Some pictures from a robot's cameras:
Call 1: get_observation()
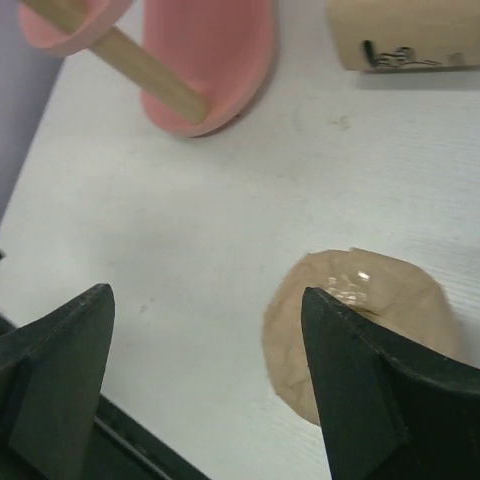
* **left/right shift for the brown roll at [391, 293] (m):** right: 0.10
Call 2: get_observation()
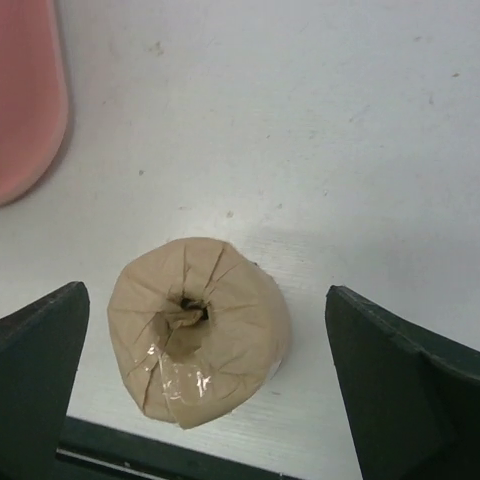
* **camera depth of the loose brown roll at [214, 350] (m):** 0.24
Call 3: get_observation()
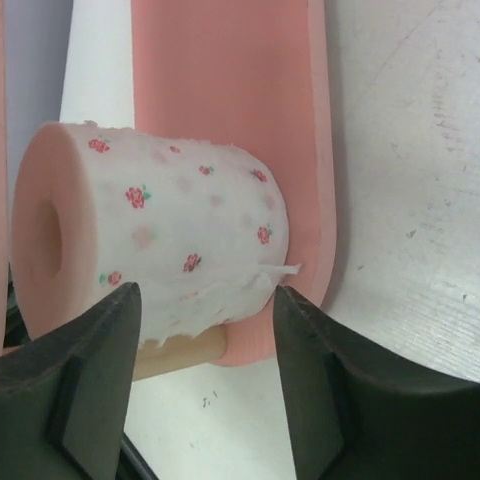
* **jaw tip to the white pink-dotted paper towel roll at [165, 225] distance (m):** 0.04
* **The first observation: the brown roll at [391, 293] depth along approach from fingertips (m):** 0.04
